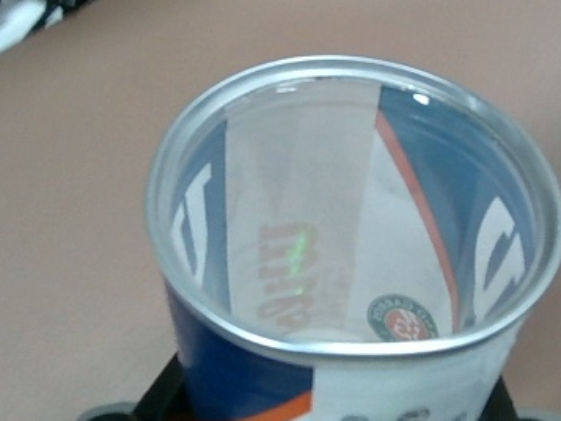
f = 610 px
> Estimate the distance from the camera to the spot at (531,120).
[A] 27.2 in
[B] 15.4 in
B
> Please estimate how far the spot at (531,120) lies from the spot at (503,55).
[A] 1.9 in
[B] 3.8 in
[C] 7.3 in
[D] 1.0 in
A
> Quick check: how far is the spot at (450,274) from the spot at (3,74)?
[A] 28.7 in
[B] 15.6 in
B
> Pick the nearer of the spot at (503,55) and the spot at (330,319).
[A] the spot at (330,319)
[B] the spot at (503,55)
A
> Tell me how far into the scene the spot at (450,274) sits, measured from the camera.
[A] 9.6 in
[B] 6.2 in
B
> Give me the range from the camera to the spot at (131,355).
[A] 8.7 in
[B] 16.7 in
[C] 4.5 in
B
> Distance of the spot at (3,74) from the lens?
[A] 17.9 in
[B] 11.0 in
A
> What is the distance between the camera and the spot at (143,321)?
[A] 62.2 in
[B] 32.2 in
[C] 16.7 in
C
